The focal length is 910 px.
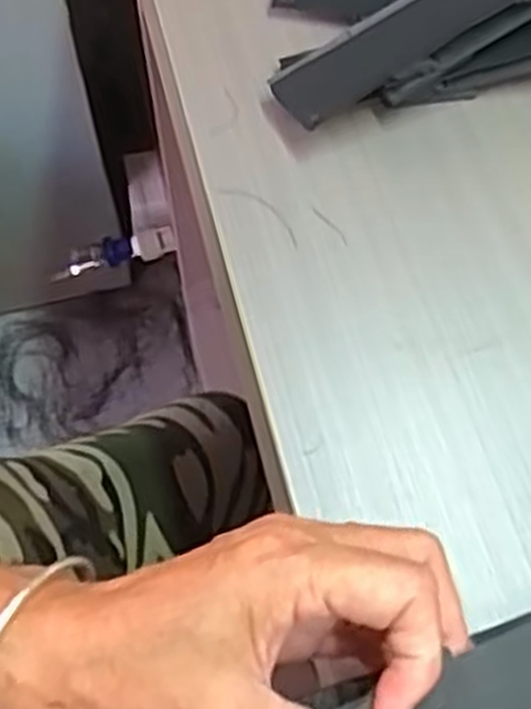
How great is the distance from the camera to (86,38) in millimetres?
1376

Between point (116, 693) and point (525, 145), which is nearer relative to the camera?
point (116, 693)

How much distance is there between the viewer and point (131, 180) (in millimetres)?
1135

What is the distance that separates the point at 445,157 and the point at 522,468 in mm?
158

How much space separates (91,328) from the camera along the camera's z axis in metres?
1.255

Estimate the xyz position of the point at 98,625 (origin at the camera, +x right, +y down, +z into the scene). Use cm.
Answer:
(-4.6, 7.4, 27.6)

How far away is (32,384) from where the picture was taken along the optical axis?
48.29 inches

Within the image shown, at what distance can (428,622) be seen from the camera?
0.270m

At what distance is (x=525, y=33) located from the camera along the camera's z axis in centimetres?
44.9

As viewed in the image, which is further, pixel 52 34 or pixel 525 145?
pixel 52 34

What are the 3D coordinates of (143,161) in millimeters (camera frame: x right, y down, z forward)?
(-153, -245, 1139)

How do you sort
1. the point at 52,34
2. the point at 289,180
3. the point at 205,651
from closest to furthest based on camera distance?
the point at 205,651 < the point at 289,180 < the point at 52,34

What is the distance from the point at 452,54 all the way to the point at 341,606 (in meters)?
0.287

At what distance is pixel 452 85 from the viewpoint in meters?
0.456

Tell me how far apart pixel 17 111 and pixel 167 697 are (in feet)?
2.815

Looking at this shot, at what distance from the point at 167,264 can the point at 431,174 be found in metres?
0.846

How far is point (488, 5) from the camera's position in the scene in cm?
43.3

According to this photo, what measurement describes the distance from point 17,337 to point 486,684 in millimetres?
1040

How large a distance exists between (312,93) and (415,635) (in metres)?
0.276

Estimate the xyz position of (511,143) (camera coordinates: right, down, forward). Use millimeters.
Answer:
(128, -110, 455)

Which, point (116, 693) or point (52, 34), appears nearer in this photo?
point (116, 693)

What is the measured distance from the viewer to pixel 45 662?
27.5 cm

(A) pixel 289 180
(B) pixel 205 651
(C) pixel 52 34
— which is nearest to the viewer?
(B) pixel 205 651
